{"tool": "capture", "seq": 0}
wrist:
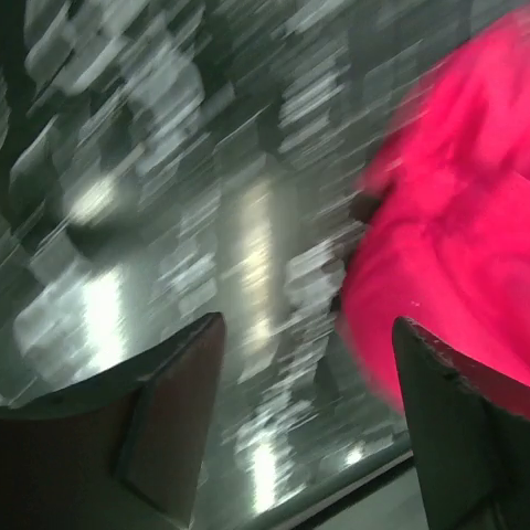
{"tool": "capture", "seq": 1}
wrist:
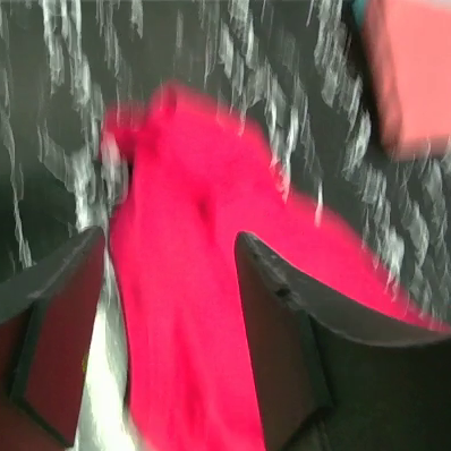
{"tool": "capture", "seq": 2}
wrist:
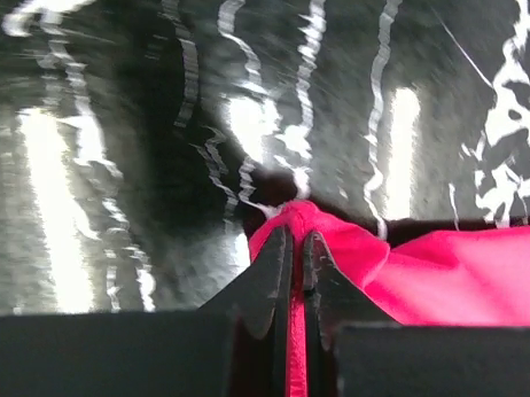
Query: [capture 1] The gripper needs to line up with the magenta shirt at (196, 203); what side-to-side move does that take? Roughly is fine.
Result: 2 cm to the right.
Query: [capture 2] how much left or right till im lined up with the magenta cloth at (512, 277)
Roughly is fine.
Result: Just about 10 cm to the right.
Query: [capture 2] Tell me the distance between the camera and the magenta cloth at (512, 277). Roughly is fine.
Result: It's roughly 20 cm from the lens.
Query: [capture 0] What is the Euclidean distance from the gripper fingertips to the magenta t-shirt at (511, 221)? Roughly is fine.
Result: 26 cm away.
